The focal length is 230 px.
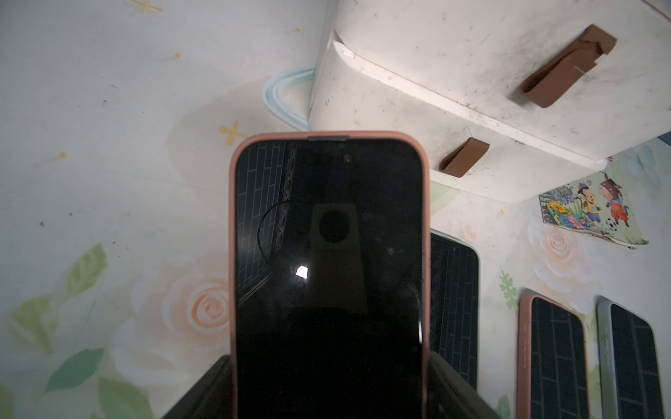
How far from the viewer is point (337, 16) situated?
0.149 metres

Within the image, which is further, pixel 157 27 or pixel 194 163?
pixel 157 27

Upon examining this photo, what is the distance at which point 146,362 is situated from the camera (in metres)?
0.143

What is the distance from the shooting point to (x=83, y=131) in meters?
0.167

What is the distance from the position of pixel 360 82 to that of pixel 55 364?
242mm

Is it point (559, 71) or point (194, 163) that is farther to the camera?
point (194, 163)

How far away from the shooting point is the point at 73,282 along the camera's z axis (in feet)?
0.470

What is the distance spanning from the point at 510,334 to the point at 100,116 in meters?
0.391

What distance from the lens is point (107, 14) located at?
197 millimetres

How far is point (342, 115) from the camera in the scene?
0.619 feet

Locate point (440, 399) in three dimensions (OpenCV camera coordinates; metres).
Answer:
(0.037, 0.053, 0.076)

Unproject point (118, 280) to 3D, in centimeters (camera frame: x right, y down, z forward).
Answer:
(-13.3, 3.3, 15.0)

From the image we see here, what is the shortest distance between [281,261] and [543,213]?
35.0 centimetres

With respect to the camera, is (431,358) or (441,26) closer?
(431,358)

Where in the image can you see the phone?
(329, 276)

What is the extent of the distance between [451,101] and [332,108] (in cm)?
8.8

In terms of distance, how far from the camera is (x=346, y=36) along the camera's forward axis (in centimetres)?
14.8

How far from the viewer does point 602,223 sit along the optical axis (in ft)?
1.038
